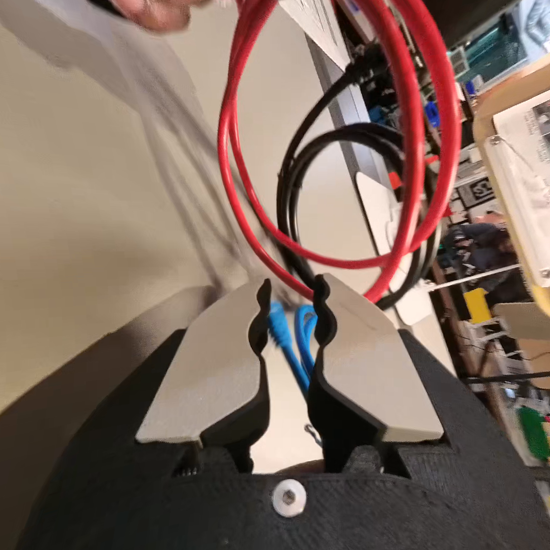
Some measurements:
| point-to-point distance point (374, 100)–point (467, 97) (millimetres) | 1710 |
| point (488, 151) depth beyond point (90, 105) (millimetres) | 236 |
| range to point (13, 164) (millimetres) | 124 |
